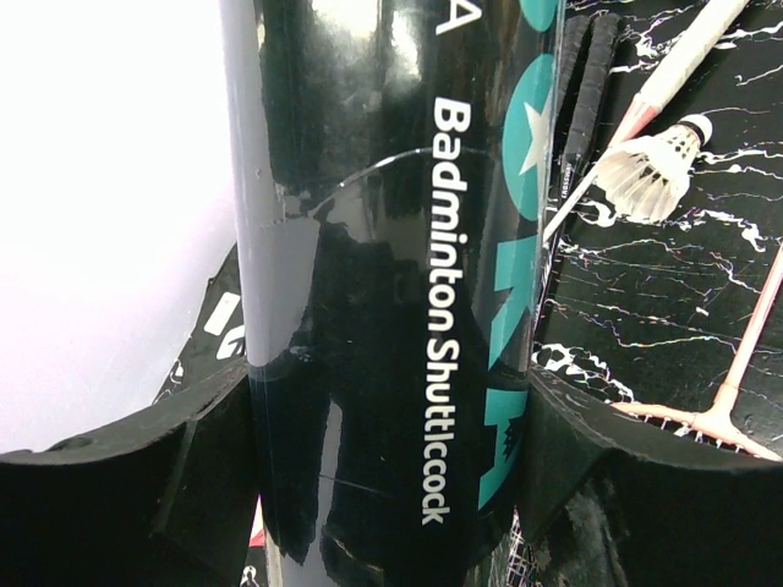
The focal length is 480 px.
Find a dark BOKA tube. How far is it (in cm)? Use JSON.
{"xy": [393, 127], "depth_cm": 7.7}
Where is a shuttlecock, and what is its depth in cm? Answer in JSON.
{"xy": [642, 177], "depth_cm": 36.7}
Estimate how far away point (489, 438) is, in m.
0.098
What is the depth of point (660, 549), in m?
0.062
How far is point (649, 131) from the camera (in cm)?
39.8
